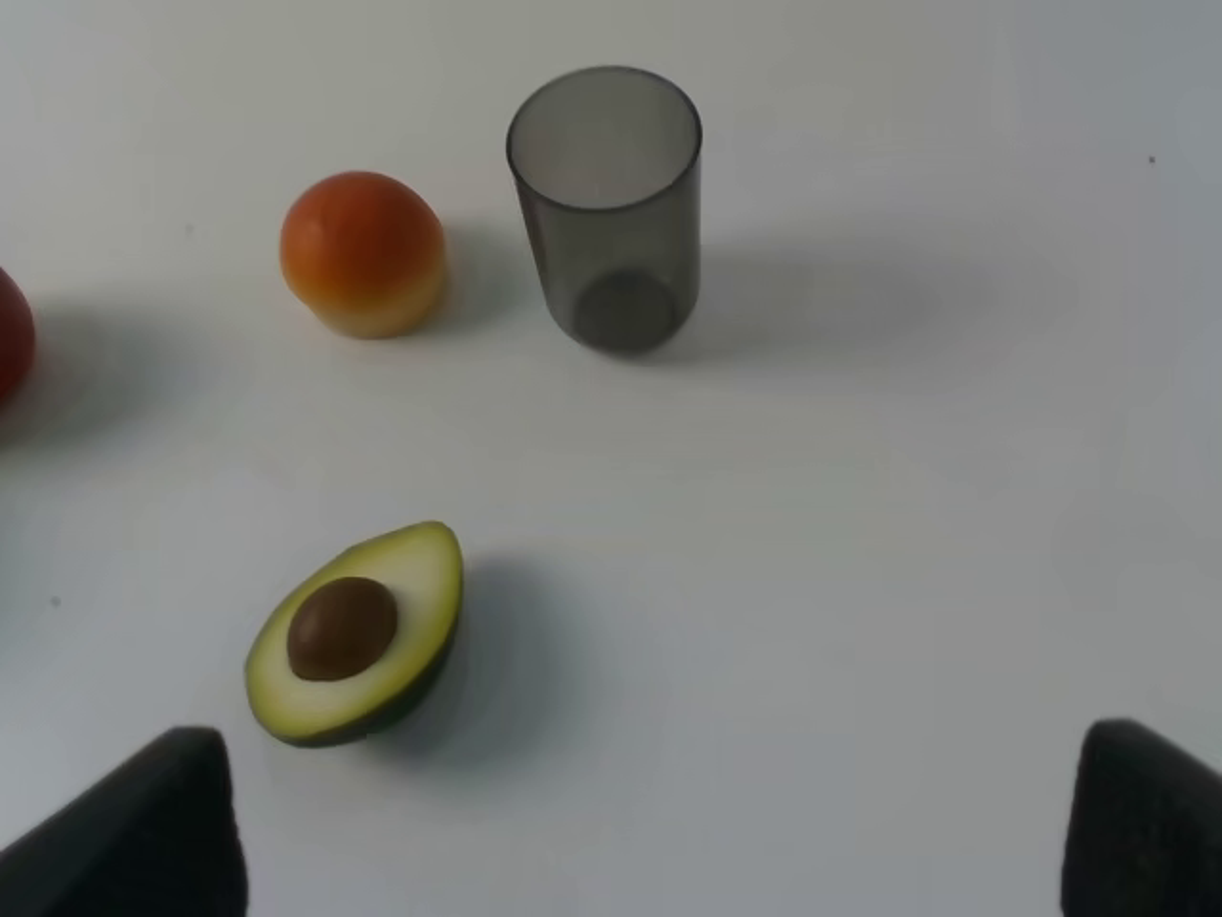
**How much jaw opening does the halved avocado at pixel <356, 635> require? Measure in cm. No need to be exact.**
Best guess: 8 cm.

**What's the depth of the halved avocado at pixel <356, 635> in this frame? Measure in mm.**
Somewhere near 373 mm.

